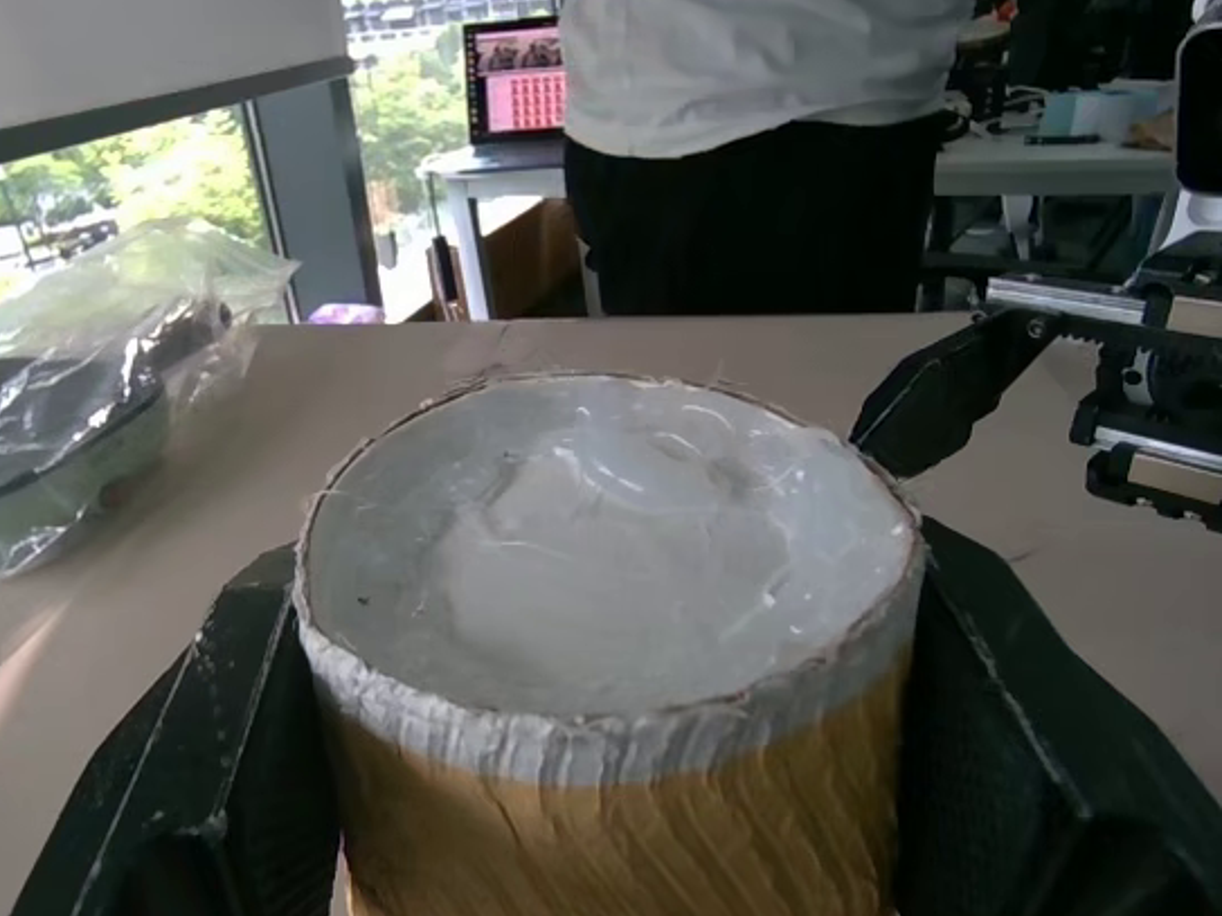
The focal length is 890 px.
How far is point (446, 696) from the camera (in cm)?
6.5
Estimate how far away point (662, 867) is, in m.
0.063
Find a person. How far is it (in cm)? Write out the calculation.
Pixel: (770, 88)
Opposite edges: (565, 135), (941, 135)
Size in the image = 941 - 565 = 376 px
Actual size: about 33.5 cm
Depth = focal length * actual size / size in the image = 890 * 33.5 / 376 = 79.3 cm
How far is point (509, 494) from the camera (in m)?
0.086
